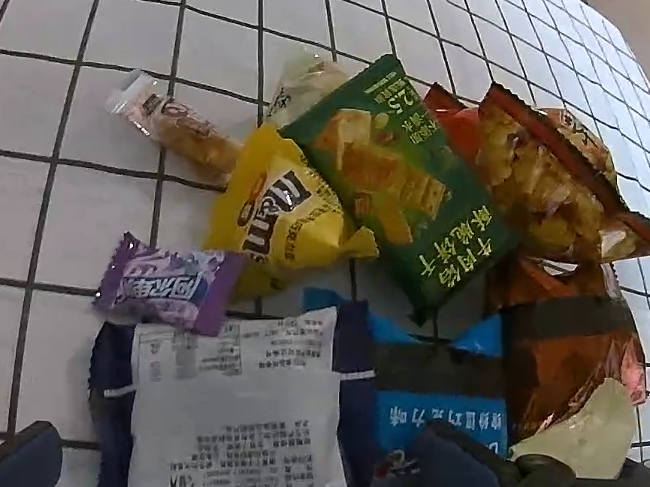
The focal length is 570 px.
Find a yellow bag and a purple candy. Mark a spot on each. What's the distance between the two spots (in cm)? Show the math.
Yellow bag: pixel (278, 213), depth ≈ 16.5 cm
Purple candy: pixel (186, 291), depth ≈ 16.4 cm
Difference across the image ≈ 3.5 cm
Depth difference = 16.5 − 16.4 = 0.1 cm
Straight-line distance = √(difference across the image² + depth difference²) = √(3.5² + 0.1²) = 3.5 cm
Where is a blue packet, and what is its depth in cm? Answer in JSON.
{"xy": [454, 383], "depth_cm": 15.8}
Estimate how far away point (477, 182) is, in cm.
18.5
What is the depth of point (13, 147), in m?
0.178
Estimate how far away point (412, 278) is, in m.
0.186
